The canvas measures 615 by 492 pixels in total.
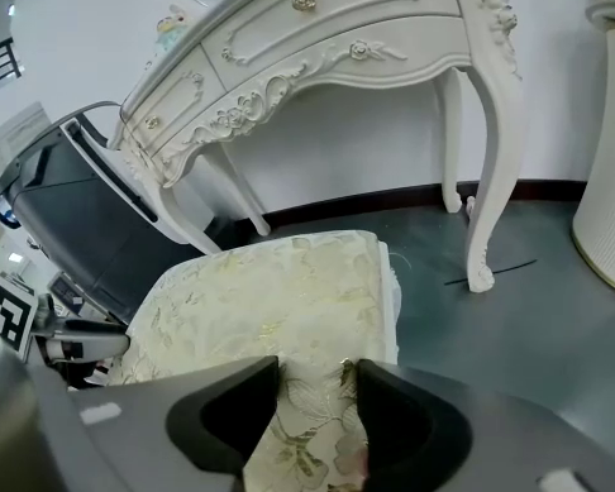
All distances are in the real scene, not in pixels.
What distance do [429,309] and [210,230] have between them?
1.00 metres

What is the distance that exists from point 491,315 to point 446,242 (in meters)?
0.30

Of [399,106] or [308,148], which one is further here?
[308,148]

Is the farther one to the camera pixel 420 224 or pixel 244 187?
pixel 244 187

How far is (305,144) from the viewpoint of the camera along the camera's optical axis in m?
0.76

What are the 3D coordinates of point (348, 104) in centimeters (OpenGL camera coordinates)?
(13.8, 50.7, -60.2)

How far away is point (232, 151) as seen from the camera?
2.813 ft

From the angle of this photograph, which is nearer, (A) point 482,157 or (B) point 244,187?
(A) point 482,157

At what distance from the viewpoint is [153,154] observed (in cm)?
41.4

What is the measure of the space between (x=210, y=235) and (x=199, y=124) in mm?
639

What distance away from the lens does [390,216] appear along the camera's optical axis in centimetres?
80.6

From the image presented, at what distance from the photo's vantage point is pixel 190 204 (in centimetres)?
87.8

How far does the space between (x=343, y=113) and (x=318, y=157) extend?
208 mm

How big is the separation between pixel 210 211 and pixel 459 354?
1.21 meters

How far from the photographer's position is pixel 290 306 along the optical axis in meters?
0.12

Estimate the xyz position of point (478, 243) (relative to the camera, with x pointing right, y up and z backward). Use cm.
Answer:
(40.3, 1.7, -35.8)

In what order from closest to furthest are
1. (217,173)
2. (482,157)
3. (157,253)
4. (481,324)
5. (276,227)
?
(481,324) < (482,157) < (157,253) < (217,173) < (276,227)

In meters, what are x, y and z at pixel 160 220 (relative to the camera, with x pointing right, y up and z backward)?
(-0.627, 0.121, -0.714)

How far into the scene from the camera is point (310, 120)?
2.240 feet

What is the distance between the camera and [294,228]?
104.9 cm

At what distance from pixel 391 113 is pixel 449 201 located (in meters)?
0.40

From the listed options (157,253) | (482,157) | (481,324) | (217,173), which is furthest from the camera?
(217,173)

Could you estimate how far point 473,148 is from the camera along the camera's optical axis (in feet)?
1.76
